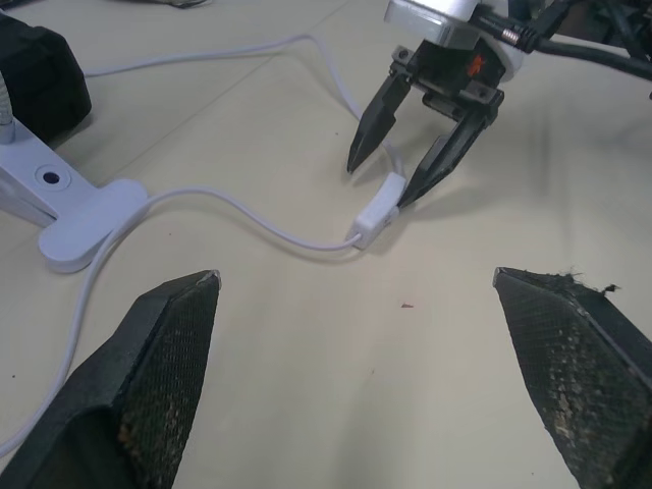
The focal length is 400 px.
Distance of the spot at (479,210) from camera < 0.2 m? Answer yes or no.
no
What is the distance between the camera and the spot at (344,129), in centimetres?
approx. 33.1 cm
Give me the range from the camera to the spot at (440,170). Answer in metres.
approx. 0.252 m
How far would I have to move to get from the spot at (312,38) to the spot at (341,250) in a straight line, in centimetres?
approx. 30.1 cm
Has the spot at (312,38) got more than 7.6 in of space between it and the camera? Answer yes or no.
yes
